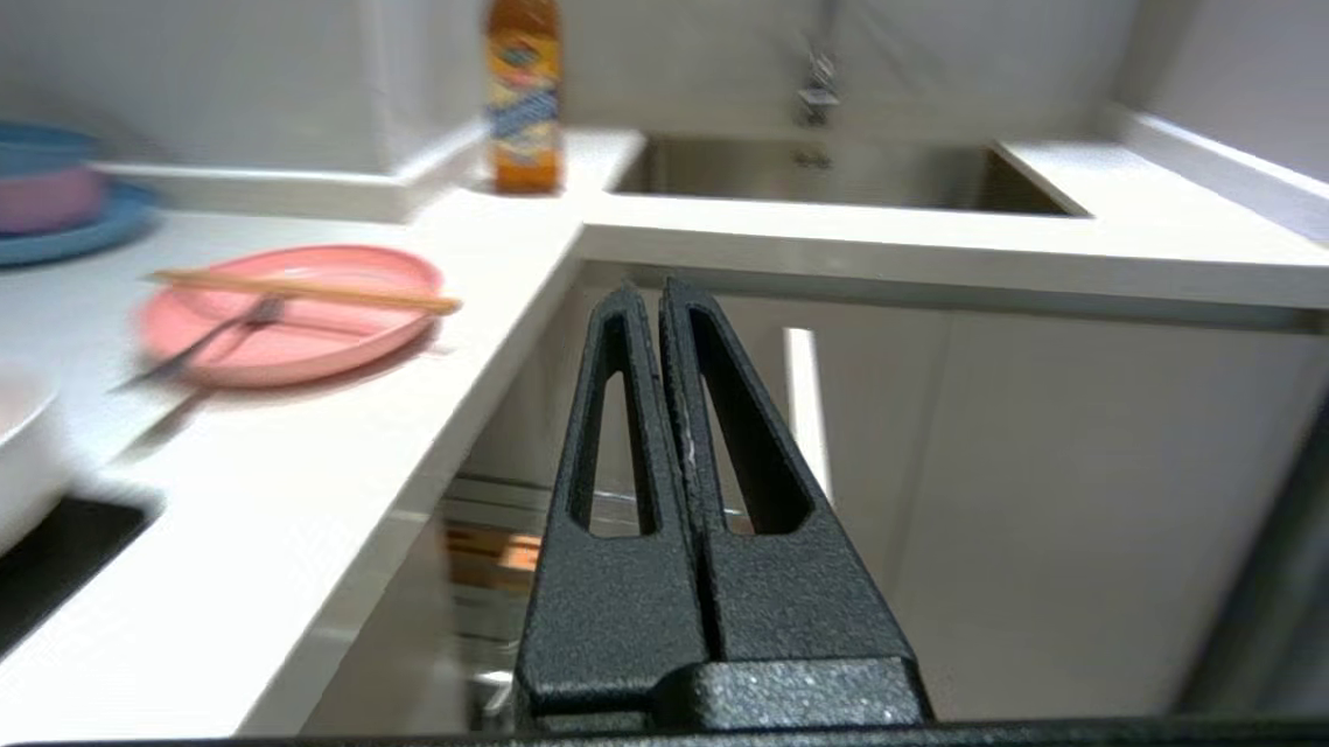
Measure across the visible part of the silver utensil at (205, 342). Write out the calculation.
Physical size ≈ 12.3 cm
Endpoints: (116, 391), (284, 301)
Size in pixels = √((284 − 116)² + (391 − 301)²) = 191 px
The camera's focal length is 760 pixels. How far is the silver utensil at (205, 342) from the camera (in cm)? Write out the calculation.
Distance from the camera = focal length × physical size / size in pixels = 760 × 12.3 / 191 = 48.9 cm
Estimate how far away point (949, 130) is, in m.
1.170
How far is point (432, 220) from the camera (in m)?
0.756
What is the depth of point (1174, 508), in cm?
78.6
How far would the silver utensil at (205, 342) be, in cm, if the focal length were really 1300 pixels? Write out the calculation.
Distance from the camera = focal length × physical size / size in pixels = 1300 × 12.3 / 191 = 83.7 cm
